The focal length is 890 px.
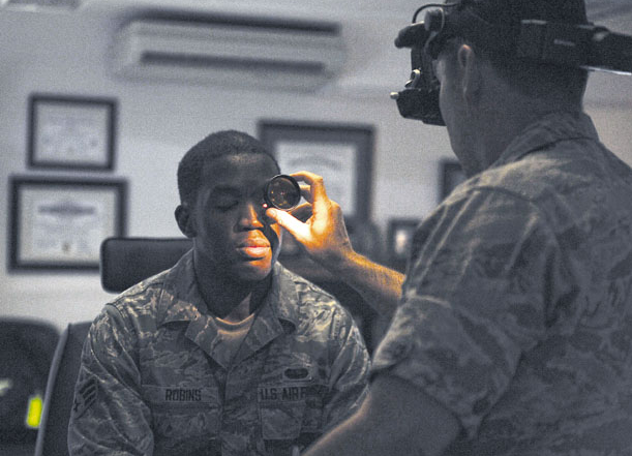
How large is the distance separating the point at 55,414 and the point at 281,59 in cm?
270

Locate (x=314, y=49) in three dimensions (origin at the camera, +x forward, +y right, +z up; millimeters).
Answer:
(4333, -5, 875)

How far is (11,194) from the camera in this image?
14.0ft

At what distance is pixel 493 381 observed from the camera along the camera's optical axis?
0.77m

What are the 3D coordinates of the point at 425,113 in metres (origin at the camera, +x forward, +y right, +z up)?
(1.16, 0.14, 0.15)

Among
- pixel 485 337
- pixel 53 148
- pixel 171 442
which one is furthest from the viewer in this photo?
pixel 53 148

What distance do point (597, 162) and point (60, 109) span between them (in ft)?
12.6

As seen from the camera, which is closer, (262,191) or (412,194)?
(262,191)

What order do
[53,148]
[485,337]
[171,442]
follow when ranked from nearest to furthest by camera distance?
[485,337]
[171,442]
[53,148]

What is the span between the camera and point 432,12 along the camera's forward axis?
93cm

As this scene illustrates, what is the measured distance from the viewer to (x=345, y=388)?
5.30 feet

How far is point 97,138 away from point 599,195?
3.84 m

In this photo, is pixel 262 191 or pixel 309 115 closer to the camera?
pixel 262 191

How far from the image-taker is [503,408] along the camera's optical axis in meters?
0.82

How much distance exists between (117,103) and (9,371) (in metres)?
1.40

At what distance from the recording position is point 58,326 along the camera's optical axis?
14.4 feet

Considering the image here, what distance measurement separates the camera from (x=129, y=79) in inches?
174

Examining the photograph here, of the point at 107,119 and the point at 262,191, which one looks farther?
the point at 107,119

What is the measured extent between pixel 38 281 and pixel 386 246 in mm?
1819

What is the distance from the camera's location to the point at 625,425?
2.75 feet

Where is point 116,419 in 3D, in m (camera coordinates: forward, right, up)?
(1.49, -0.34, -0.32)

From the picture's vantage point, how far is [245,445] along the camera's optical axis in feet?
5.15

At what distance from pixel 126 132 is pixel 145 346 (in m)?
3.01
